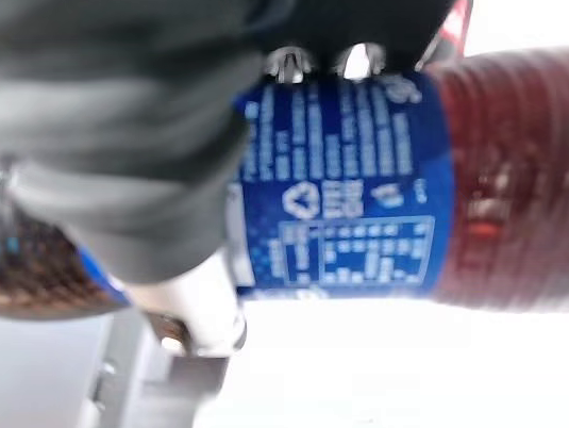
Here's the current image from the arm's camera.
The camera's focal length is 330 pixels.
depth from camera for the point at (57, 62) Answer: Around 38 mm
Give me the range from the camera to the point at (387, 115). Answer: Around 73 mm
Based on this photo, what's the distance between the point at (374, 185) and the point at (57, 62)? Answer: Around 56 mm
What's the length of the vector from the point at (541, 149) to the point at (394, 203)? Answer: Around 28 mm
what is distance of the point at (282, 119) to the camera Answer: Around 74 mm
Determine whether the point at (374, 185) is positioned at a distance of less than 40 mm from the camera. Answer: No
